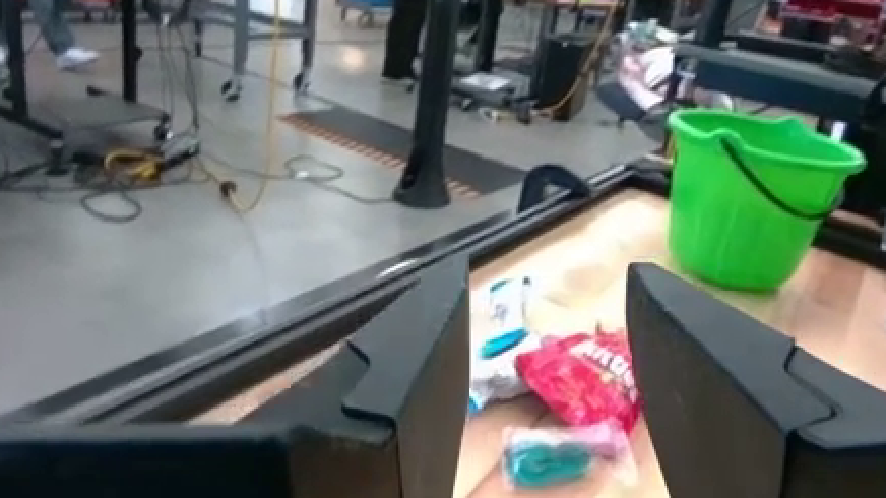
For the bucket at (758, 175), is its width over 30 centimeters? Answer in JSON.
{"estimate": false}
How far is the bucket at (758, 175) from me, looking through this camera, in centimetres? Answer in JSON.
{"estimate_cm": 51.7}
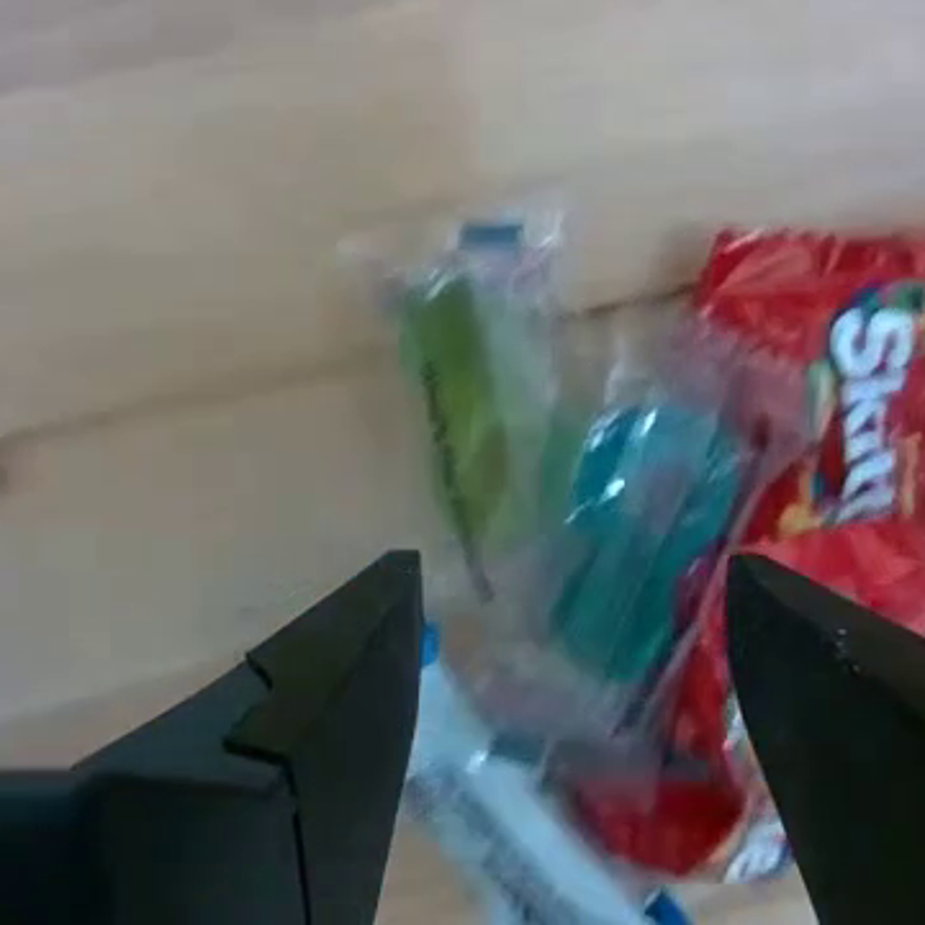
How far is the teal candy from me, looking through this camera, in centimetres? Answer in JSON.
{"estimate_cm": 12.8}
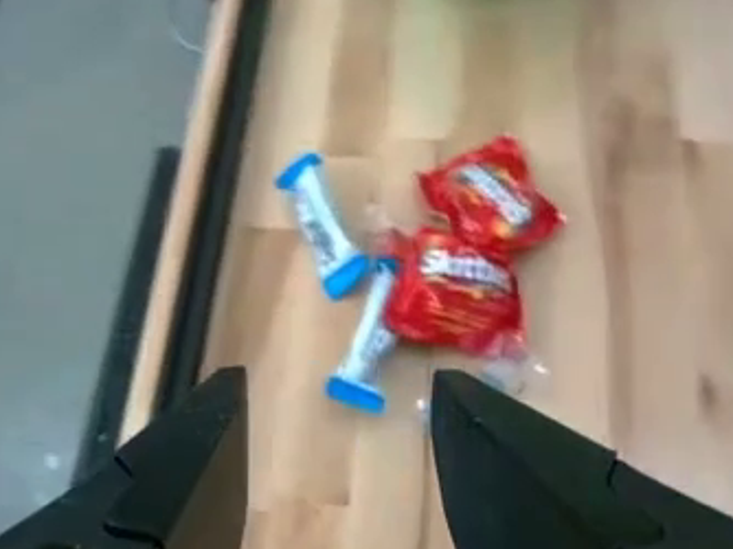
How far is the red candy packet at (479, 189) from me, looking through this camera, in centimetres? Answer in JSON.
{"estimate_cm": 41.8}
